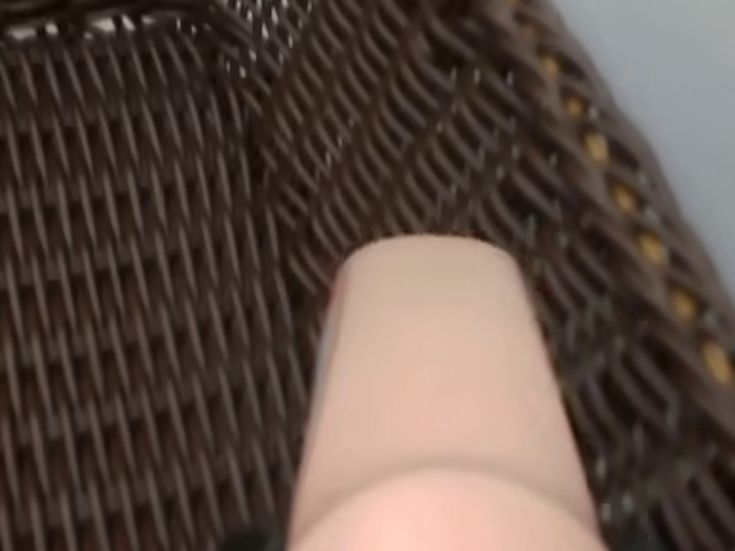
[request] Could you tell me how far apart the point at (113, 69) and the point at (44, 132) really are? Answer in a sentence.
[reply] The distance is about 1.1 in.
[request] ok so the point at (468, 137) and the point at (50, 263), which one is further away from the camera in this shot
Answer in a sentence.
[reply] The point at (50, 263), it's more distant.
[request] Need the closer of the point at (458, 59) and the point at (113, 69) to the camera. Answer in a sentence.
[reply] The point at (458, 59) is nearer the lens.
